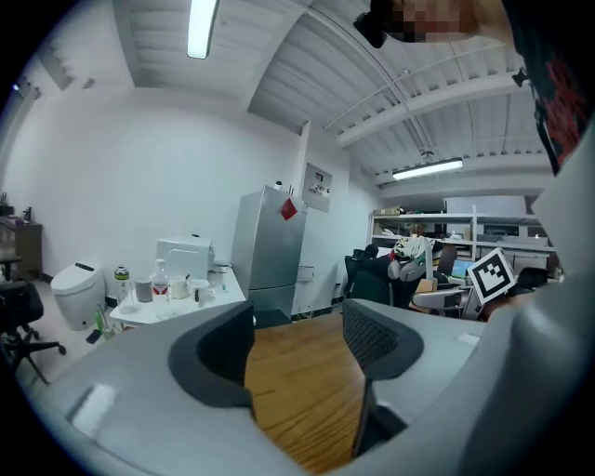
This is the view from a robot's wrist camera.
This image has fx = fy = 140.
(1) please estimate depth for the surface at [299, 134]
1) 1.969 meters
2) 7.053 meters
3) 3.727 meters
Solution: 1
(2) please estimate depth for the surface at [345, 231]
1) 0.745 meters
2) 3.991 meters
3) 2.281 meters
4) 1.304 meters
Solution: 3
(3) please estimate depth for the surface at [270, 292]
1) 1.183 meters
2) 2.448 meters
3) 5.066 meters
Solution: 1
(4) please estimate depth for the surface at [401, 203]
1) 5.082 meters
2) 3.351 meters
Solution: 2
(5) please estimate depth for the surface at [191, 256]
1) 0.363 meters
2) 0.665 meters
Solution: 2
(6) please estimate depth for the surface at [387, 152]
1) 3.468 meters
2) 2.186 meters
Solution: 2
